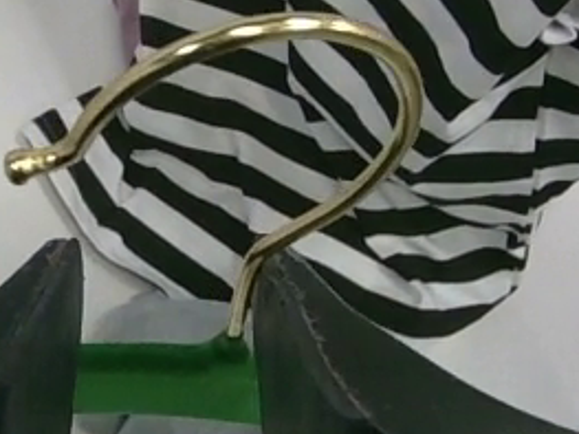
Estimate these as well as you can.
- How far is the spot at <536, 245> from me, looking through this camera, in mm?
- 676 mm
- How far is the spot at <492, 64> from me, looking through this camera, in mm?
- 397 mm
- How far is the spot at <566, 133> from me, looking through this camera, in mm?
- 464 mm
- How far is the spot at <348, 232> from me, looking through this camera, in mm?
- 565 mm
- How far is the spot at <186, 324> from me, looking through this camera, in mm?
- 506 mm
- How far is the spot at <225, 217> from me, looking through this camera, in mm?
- 558 mm
